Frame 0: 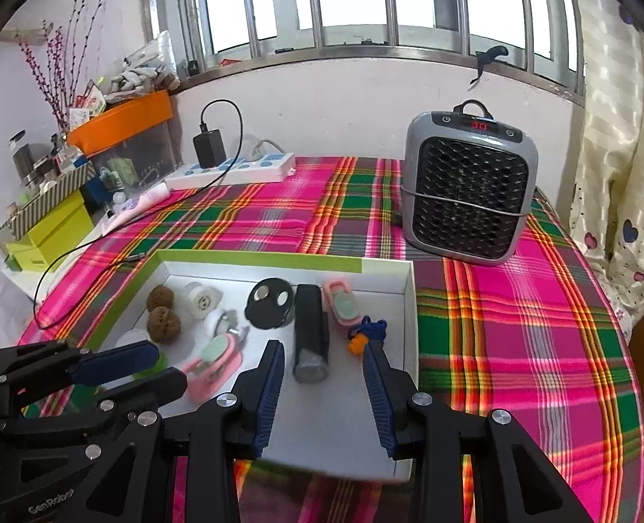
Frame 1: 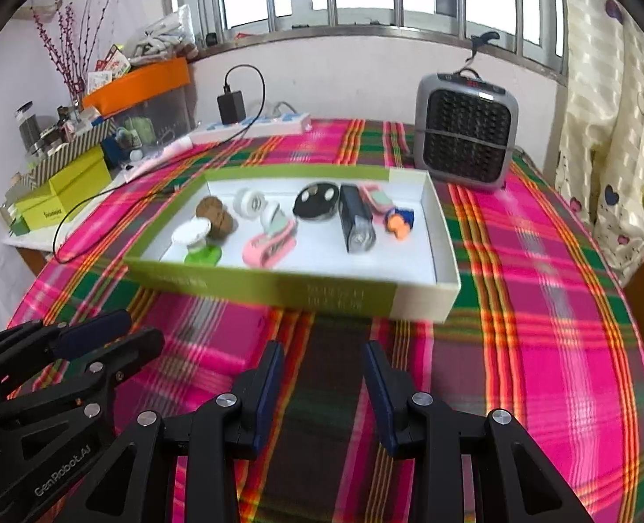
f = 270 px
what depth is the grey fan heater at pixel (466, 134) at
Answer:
In this image, the depth of the grey fan heater at pixel (466, 134) is roughly 0.238 meters.
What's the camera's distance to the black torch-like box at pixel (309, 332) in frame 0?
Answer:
The camera sees the black torch-like box at pixel (309, 332) in frame 0 at a depth of 0.161 meters.
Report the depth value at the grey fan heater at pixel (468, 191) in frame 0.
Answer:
The grey fan heater at pixel (468, 191) in frame 0 appears at a camera distance of 0.190 meters.
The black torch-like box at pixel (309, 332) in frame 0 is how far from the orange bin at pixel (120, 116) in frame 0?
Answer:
Straight-line distance, the orange bin at pixel (120, 116) in frame 0 to the black torch-like box at pixel (309, 332) in frame 0: 0.554 meters.
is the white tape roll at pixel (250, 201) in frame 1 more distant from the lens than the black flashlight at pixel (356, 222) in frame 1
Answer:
Yes.
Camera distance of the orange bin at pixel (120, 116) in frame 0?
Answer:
The range from the camera to the orange bin at pixel (120, 116) in frame 0 is 0.366 meters.
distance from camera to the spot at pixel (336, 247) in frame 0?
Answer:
The image puts the spot at pixel (336, 247) in frame 0 at a depth of 0.268 meters.
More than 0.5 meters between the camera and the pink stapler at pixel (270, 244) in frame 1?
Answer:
No.
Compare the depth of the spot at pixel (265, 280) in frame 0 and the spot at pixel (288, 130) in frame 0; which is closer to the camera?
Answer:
When the spot at pixel (265, 280) in frame 0 and the spot at pixel (288, 130) in frame 0 are compared by distance to the camera, the closer is the spot at pixel (265, 280) in frame 0.
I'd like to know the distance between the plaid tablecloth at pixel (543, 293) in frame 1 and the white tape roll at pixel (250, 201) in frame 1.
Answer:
Straight-line distance, the plaid tablecloth at pixel (543, 293) in frame 1 to the white tape roll at pixel (250, 201) in frame 1: 0.269 meters.
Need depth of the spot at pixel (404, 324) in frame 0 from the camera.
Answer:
The camera is separated from the spot at pixel (404, 324) in frame 0 by 0.188 meters.
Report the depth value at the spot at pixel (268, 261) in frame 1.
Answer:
The estimated depth of the spot at pixel (268, 261) in frame 1 from the camera is 0.200 meters.
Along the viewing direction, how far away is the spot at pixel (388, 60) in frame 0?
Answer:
The camera is separated from the spot at pixel (388, 60) in frame 0 by 0.388 meters.
